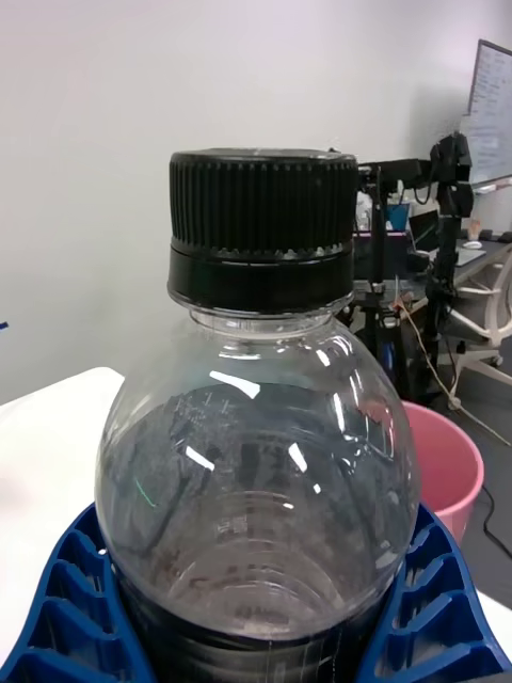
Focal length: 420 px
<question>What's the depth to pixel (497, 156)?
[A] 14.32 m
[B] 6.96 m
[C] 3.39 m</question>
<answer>[C]</answer>
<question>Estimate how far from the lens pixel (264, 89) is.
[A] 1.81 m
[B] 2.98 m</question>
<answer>[A]</answer>
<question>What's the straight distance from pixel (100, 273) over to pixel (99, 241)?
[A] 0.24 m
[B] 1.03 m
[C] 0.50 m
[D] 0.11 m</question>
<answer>[D]</answer>
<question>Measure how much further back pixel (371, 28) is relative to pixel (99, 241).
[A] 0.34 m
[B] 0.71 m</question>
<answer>[B]</answer>
